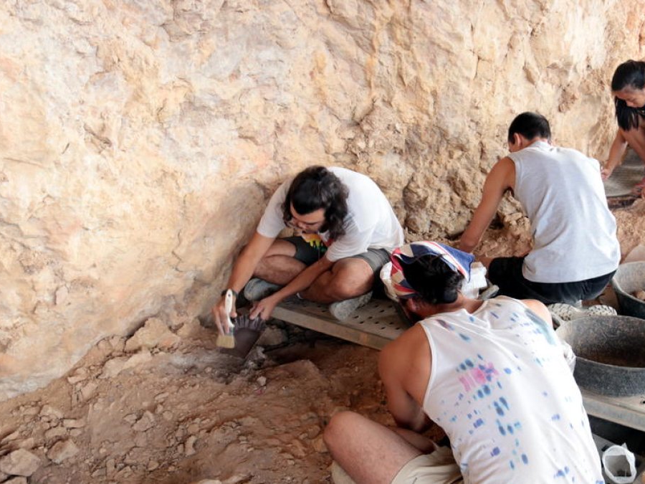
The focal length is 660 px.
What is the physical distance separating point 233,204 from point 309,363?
80 cm

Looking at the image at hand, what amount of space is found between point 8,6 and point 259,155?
121 centimetres

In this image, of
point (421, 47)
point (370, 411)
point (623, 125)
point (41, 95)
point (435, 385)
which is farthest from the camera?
point (623, 125)

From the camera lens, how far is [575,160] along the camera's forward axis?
285cm

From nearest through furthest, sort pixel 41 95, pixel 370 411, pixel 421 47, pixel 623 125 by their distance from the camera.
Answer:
pixel 41 95, pixel 370 411, pixel 421 47, pixel 623 125

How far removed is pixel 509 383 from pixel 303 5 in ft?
6.31

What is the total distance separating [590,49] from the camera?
4176 mm

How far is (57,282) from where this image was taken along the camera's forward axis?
101 inches

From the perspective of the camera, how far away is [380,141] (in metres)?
3.40

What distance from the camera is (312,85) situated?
10.2 feet

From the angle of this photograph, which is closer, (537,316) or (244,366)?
(537,316)

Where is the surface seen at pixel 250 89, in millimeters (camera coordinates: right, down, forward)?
(-313, -662, 2893)

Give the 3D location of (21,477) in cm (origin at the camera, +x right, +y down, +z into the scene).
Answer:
(-107, 84, 239)

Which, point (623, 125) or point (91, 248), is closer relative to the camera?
point (91, 248)

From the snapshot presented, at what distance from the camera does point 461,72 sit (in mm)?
3396

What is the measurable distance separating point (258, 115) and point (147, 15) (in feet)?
2.20

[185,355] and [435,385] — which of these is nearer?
[435,385]

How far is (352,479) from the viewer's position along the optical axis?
2.18 m

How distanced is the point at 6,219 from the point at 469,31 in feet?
7.56

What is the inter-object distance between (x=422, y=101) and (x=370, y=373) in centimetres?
141

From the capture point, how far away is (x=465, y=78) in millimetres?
3420

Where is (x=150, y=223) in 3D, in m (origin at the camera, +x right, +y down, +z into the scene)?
(-0.71, -0.08, 2.75)

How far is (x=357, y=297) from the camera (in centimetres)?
310
